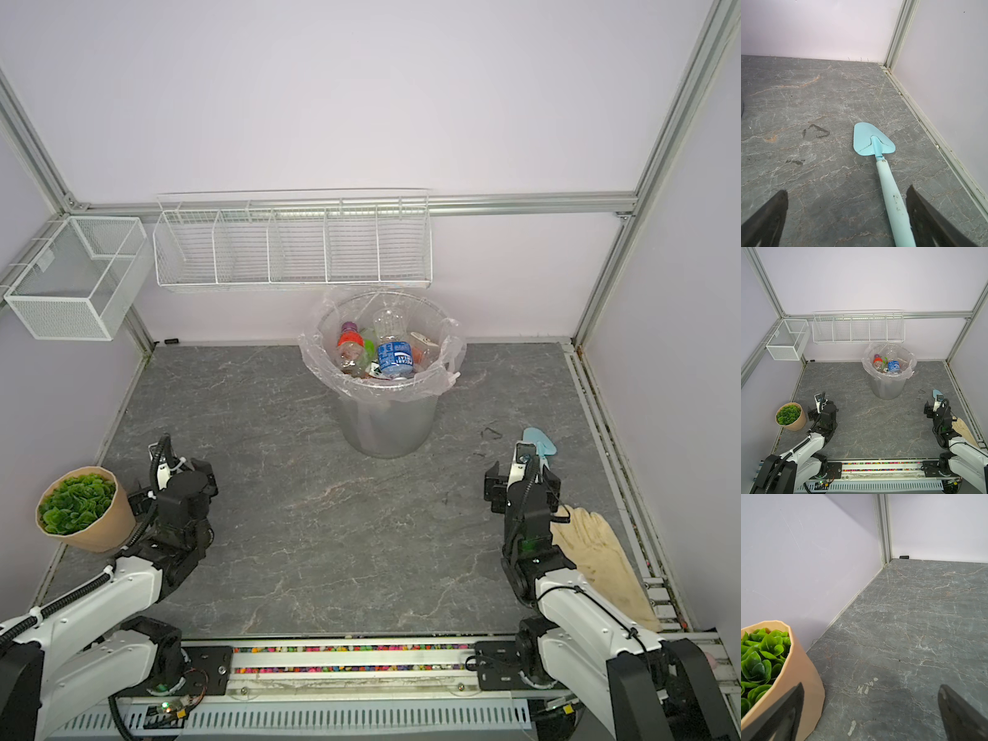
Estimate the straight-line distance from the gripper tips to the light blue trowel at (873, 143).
Around 14.3 cm
